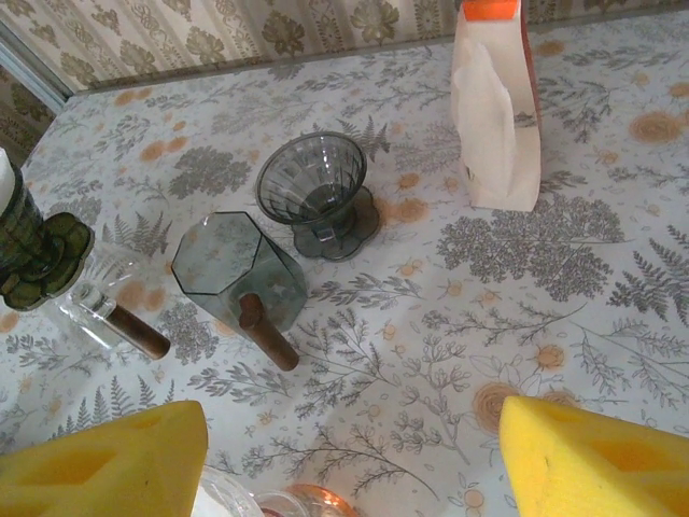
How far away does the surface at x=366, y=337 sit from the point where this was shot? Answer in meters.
Depth: 0.374 meters.

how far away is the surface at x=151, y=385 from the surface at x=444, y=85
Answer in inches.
Looks like 18.3 inches.

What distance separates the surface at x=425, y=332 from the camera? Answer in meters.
It's roughly 0.361 meters from the lens.

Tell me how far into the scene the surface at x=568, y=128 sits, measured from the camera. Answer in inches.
Its depth is about 16.6 inches.

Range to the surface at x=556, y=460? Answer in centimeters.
7.1 centimeters or so.

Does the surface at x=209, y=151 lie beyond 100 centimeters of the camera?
No

